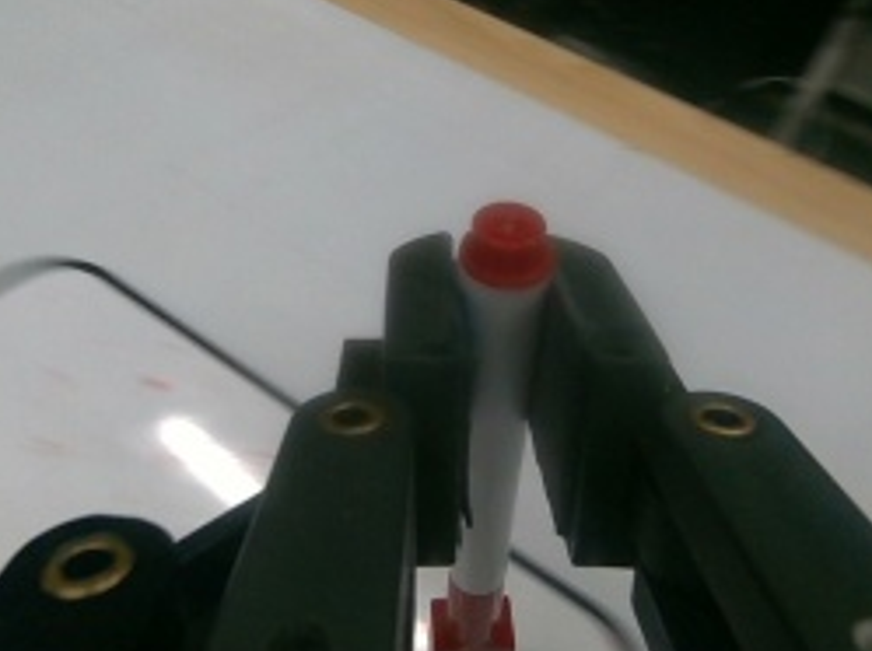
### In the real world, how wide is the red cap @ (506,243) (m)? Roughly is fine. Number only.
0.01

